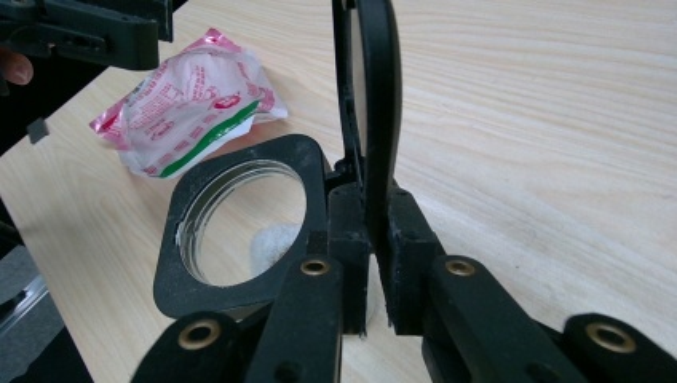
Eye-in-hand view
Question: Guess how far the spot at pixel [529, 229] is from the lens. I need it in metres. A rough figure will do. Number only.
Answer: 0.18

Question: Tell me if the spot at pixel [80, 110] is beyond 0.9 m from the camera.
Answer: no

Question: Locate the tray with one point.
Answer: can't see any tray

